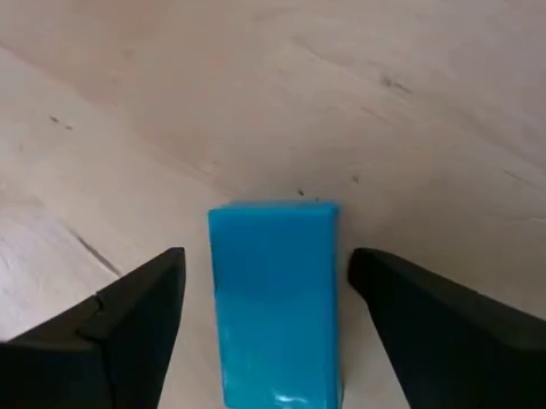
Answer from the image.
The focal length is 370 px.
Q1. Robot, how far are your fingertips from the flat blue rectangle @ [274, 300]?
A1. 0.7in.

